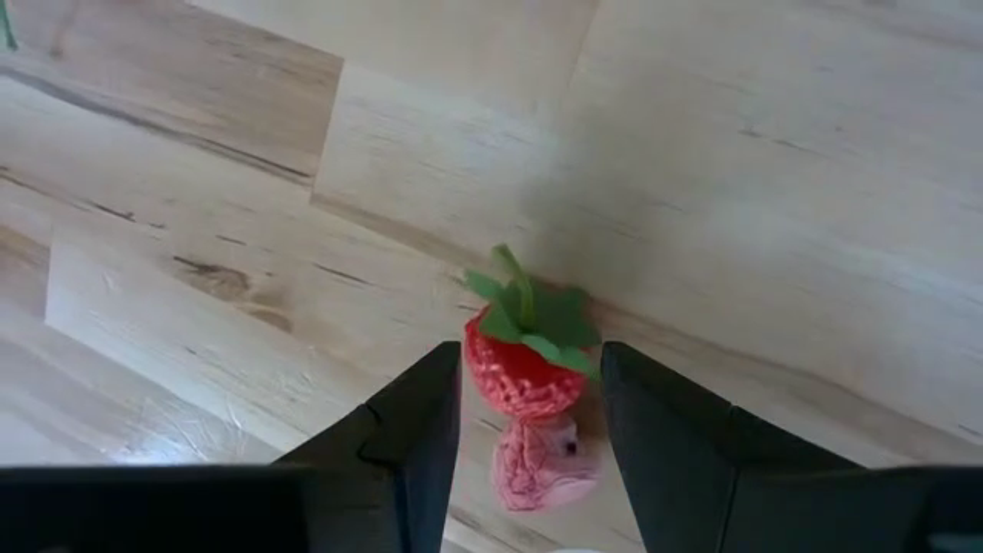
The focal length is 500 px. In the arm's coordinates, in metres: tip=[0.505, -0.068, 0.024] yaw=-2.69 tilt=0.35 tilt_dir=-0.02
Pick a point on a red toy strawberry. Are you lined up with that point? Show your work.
Red toy strawberry: at (530, 332)
Where the gripper would land: (548, 357)
Gap right in the image ~ -0.005 m
Gap up in the image ~ 0.005 m
Image right, in the arm's axes = (cos(yaw), sin(yaw)) = (cos(-2.69), sin(-2.69)) = (-0.900, -0.436)
Image up, in the arm's axes = (-sin(yaw), cos(yaw)) = (0.436, -0.900)
Move = gap right * image right + gap up * image up = -0.005 * (-0.900, -0.436) + 0.005 * (0.436, -0.900) = (0.007, -0.002) m
Target = tip + move = (0.505, -0.068) + (0.007, -0.002) = (0.512, -0.070) m
Length of the move = sqrt(0.007**2 + (-0.002)**2) = 0.007 m
Lined up (within 0.02 m)? 0.007 < 0.02, so yes
